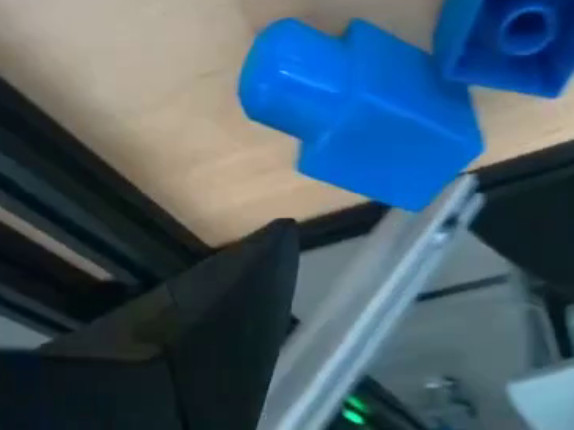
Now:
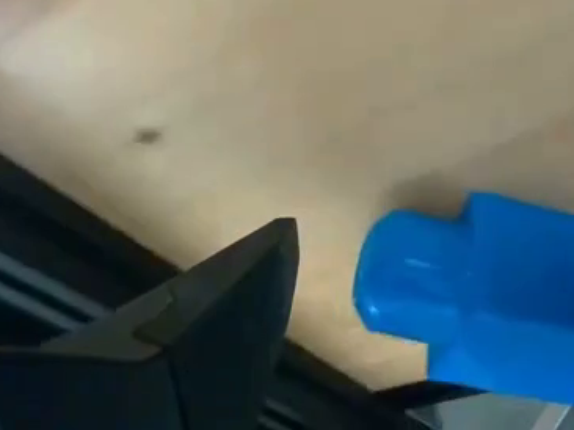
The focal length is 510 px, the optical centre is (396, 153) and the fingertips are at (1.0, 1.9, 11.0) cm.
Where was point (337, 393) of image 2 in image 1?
[178, 240]
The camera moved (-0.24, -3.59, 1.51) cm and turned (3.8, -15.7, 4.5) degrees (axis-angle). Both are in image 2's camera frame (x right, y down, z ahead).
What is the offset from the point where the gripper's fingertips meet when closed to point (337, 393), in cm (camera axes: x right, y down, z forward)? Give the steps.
Same point in image 1: (178, 240)
Lens distortion: small
Corrected for the turn = (178, 240) rotated by (-3.8, 15.7, -4.5) degrees = (336, 279)
Parallax in y = 279 - 393 = -114 px
Pixels from centre = 279 - 153 = 126 px
Depth = (focal length · move down - pixels from centre · move ahead) / parallax = (510 · (-3.59) - 126 · 1.51) / (-114) = (-1830.9 - 190.26) / (-114) = -2021.16 / (-114) = 17.7 cm
Right of the camera = (x - centre x) · depth / focal length = (337 - 396) · 17.7 / 510 = -2.0 cm
Down from the camera = (y - centre y) · depth / focal length = (393 - 153) · 17.7 / 510 = 8.3 cm
From the fingertips = (right, down, depth) - fingertips = (-2.0, 8.3, 17.7) - (1.0, 1.9, 11.0) = (-3.0, 6.4, 6.7) cm
Would closing now pinch that exact spot? no
